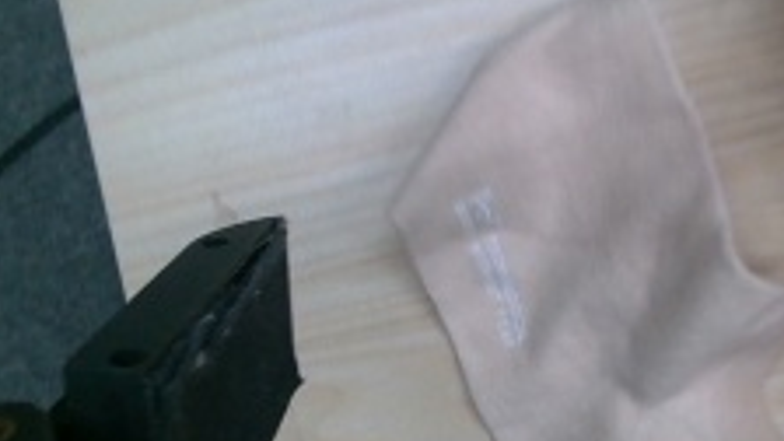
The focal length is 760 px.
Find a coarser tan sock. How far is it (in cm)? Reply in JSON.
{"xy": [621, 330], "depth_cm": 20.6}
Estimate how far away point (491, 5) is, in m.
0.215
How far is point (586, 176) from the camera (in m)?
0.210
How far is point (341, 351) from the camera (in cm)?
20.5
